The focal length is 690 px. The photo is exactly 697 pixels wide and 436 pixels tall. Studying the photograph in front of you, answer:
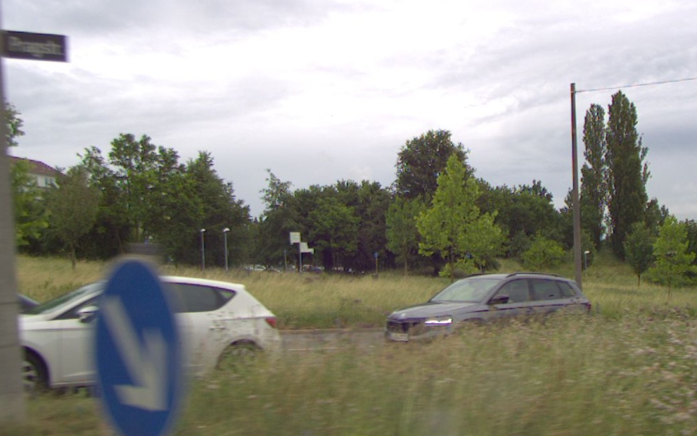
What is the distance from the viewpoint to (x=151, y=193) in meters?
60.5

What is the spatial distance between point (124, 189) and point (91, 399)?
196 feet

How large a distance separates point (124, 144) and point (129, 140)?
0.85 metres

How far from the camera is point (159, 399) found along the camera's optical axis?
249 inches

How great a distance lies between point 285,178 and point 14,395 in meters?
69.8

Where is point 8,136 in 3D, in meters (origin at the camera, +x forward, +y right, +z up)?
(23.53, -11.12, 2.50)

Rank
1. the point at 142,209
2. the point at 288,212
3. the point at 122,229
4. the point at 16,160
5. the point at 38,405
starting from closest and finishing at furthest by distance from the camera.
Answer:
the point at 38,405 → the point at 16,160 → the point at 142,209 → the point at 122,229 → the point at 288,212

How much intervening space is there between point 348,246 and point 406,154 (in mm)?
11108

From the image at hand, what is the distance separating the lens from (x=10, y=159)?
22618 millimetres

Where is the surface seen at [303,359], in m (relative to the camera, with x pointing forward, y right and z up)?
(6.23, -0.41, -1.24)

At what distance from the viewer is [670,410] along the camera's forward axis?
3700 mm

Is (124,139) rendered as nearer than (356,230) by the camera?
Yes

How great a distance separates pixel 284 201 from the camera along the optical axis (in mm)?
80433

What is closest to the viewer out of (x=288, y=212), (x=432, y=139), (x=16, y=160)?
(x=16, y=160)

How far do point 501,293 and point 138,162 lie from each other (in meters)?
55.1

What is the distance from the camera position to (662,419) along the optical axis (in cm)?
398

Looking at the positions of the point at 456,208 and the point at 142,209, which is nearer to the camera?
the point at 456,208

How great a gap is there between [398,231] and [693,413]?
52.8 m

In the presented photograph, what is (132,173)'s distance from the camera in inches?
2364

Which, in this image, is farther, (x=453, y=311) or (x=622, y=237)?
(x=622, y=237)

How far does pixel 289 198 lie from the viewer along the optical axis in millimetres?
79114

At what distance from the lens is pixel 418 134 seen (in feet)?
233

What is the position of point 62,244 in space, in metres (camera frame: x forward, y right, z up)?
(2.32, -0.94, -0.09)
